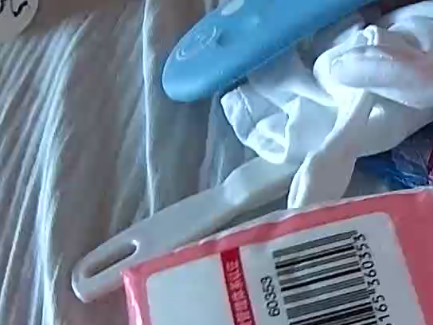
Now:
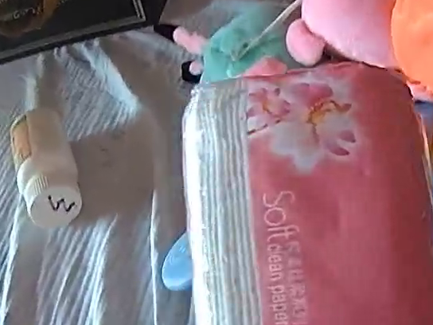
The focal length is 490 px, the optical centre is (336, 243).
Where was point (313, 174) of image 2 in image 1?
moved
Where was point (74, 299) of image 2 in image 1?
[16, 139]
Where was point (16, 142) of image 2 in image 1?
out of view
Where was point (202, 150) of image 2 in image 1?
moved
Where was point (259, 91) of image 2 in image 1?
moved
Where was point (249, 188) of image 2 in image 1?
moved
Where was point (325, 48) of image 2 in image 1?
out of view
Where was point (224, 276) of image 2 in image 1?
moved
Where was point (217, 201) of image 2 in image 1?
moved
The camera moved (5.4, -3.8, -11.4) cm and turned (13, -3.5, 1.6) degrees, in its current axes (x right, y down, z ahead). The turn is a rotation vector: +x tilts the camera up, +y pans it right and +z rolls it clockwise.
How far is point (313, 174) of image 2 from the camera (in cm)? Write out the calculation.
In image 1: it moved, so can't triangulate
Depth: about 8.8 cm
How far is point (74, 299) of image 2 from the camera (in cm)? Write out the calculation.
In image 1: (16, 139)
Lens distortion: too large to triangulate
Depth: about 30.0 cm
